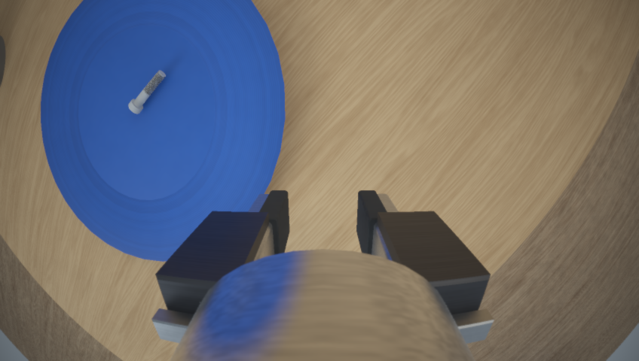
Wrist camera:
how far the plate located at <178, 128> from gripper fingers
Around 13.5 centimetres to the plate located at <178, 128>.
To get the tool pointing straight at the bolt located at <146, 92>, which way do I go and by how much?
13.6 centimetres left and 7.2 centimetres up, then it's aligned.
Sideways and up-down adjustment to point the claw at the spot at pixel <104, 58>?
Move 19.1 centimetres left and 11.1 centimetres up to align with the spot at pixel <104, 58>.
